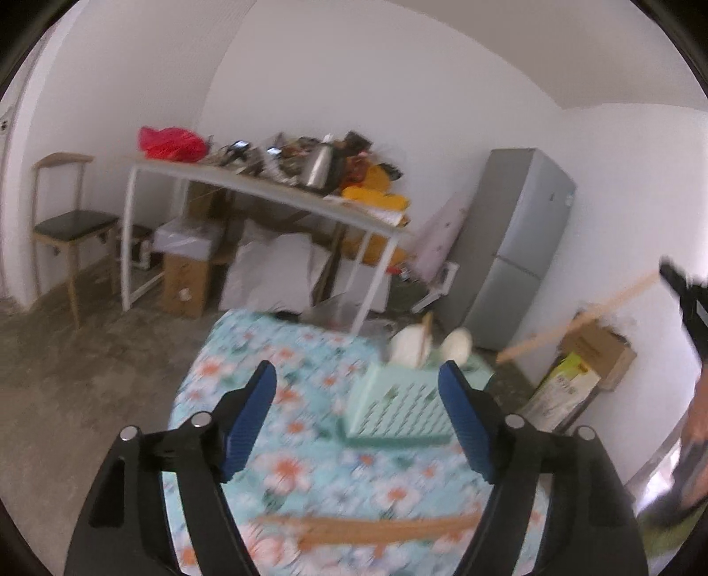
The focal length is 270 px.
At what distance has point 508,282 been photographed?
183.3cm

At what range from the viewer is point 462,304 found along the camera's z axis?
199.4 cm

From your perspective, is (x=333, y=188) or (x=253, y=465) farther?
(x=333, y=188)

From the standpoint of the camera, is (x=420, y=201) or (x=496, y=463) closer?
(x=496, y=463)

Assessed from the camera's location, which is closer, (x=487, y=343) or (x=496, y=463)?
(x=496, y=463)

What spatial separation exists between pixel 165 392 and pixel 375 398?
84.8 centimetres

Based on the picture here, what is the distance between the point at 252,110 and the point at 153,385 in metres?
2.02

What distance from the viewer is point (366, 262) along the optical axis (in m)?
1.99

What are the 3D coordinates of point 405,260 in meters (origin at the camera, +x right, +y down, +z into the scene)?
(0.417, -0.313, 2.184)

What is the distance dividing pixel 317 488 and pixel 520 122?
2.93m

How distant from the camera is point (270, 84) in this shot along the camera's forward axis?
1594 mm

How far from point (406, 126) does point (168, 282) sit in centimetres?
198.6

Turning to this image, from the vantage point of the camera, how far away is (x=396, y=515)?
9.43 inches

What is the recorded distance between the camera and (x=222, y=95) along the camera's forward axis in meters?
1.58

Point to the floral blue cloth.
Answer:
(283,354)

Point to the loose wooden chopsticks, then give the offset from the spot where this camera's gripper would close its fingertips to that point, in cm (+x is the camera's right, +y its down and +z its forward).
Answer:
(376, 529), offset (2.4, 21.5, 8.6)

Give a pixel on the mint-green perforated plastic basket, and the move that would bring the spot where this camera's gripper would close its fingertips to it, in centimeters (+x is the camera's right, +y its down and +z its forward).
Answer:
(398,409), offset (5.5, 10.5, 19.1)

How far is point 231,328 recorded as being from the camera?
46.4cm

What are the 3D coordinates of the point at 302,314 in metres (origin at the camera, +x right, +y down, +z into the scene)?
(-0.291, 0.088, 1.519)

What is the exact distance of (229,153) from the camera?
1133mm
